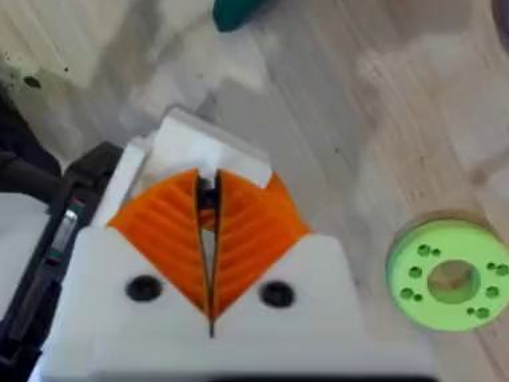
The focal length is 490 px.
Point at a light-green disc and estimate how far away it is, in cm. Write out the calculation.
Position in the image: (457, 306)
Edges: (452, 219), (452, 330)
Apparent span = 330 − 219 = 111 px
Actual span ≈ 8.9 cm
Depth = focal length × actual span / apparent span = 490 × 8.9 / 111 = 39.3 cm
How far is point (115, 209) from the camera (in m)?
0.202
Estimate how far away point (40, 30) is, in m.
0.385
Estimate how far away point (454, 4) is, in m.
0.334
